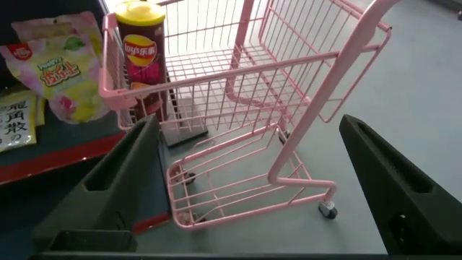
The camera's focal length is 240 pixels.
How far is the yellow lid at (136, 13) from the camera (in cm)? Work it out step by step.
Physical size ≈ 6.4 cm
Endpoints: (115, 13), (164, 13)
Size in the image = 164 − 115 = 49 px
Depth = focal length × physical size / size in the image = 240 × 6.4 / 49 = 31.3 cm
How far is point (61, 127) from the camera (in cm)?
59.0
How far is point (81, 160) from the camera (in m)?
0.580
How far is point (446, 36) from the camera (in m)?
1.886
